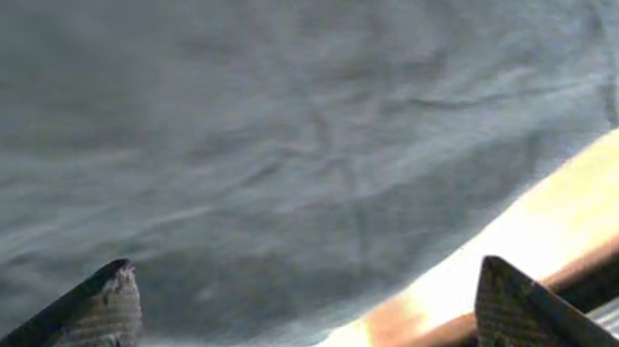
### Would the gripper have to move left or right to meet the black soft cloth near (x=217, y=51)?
left

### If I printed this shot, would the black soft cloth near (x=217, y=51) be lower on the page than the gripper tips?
no

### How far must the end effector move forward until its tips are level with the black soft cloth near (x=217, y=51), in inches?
approx. 2.2 inches

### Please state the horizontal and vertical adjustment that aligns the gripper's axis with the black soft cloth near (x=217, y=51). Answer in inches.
left 0.9 inches / up 1.0 inches

